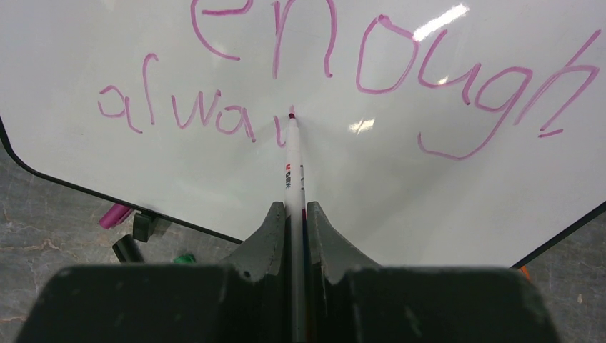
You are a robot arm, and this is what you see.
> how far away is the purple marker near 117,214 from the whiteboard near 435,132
about 27.0 cm
